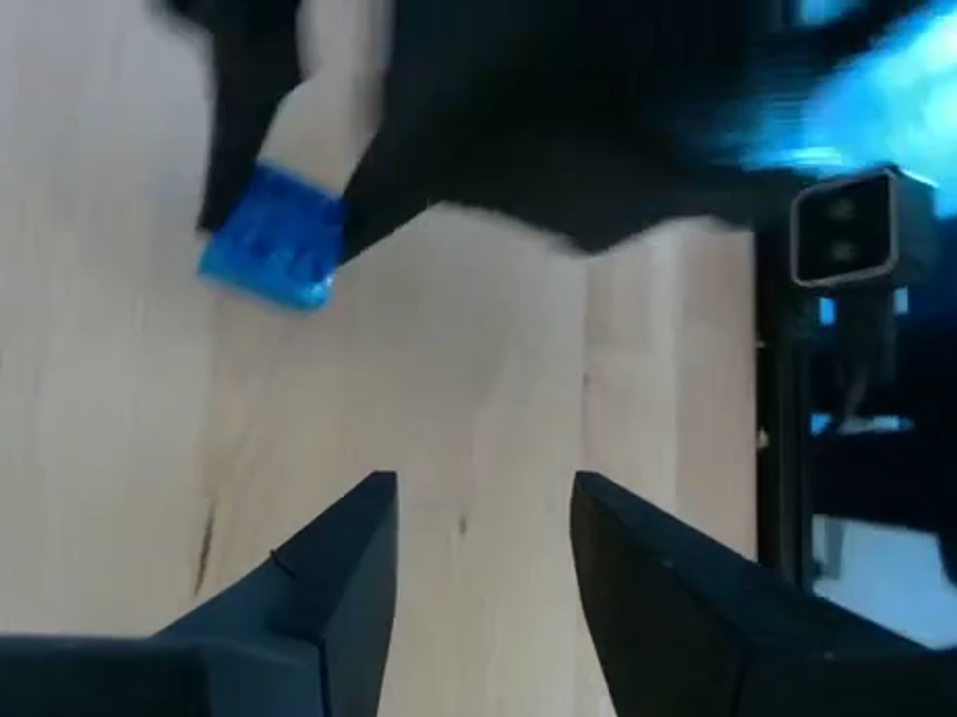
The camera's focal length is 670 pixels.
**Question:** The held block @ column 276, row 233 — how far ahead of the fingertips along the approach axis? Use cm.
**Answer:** 9.1 cm.

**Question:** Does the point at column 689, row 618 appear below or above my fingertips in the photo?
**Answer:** The point at column 689, row 618 appears below the fingertips in the photo.

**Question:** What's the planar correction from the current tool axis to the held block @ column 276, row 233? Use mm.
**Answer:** The gripper should go 49 mm to the left and 30 mm up.

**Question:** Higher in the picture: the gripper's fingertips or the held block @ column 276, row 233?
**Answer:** The held block @ column 276, row 233 is higher in the picture.

